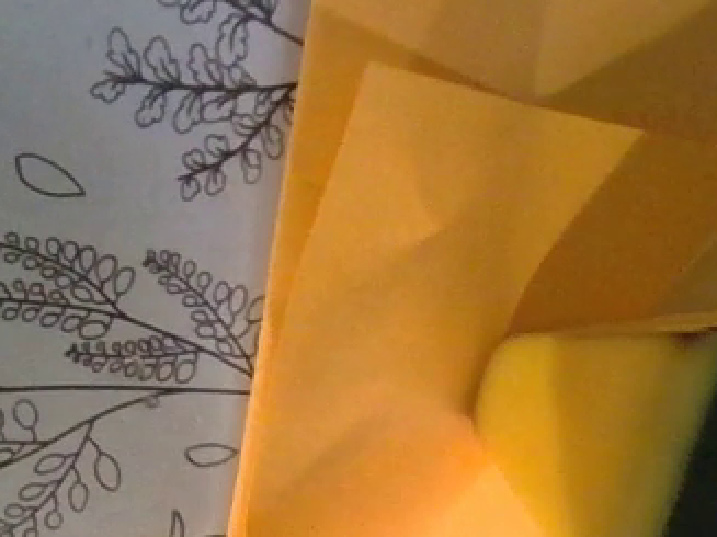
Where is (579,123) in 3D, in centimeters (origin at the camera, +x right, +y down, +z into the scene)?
(3.1, -2.0, 12.2)

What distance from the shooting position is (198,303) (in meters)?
0.10

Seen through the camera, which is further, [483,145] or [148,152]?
[483,145]

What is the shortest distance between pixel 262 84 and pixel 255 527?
5.4 centimetres

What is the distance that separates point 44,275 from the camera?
8.8 cm

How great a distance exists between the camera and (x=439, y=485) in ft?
0.40

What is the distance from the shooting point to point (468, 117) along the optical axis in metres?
0.11

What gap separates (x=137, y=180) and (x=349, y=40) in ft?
0.10

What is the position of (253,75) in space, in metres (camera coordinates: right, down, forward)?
(-0.011, -0.021, 0.097)

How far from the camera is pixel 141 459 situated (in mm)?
97

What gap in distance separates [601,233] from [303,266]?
50 mm

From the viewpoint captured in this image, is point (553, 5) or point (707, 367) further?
point (553, 5)

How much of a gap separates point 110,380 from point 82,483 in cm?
1.2

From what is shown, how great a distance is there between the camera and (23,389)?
0.09 metres

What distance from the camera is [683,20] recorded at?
0.432 ft

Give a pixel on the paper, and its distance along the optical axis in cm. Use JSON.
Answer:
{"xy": [540, 196], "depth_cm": 12.1}

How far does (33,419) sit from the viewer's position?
0.09m
